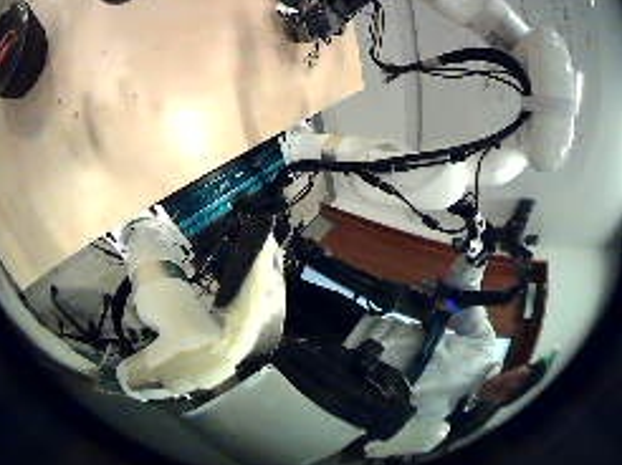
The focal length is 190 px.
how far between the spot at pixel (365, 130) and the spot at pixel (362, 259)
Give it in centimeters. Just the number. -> 101.8
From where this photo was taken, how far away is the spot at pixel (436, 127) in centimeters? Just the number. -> 90.2
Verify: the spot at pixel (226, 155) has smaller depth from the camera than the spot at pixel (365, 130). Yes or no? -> Yes.
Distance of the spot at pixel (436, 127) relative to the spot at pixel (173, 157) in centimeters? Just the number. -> 126.6
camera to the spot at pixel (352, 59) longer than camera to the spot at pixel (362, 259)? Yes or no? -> No.
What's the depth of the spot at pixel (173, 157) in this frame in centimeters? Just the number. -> 26.7
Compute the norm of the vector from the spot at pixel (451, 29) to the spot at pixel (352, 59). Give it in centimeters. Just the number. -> 64.8
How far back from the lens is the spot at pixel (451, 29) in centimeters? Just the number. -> 42.7
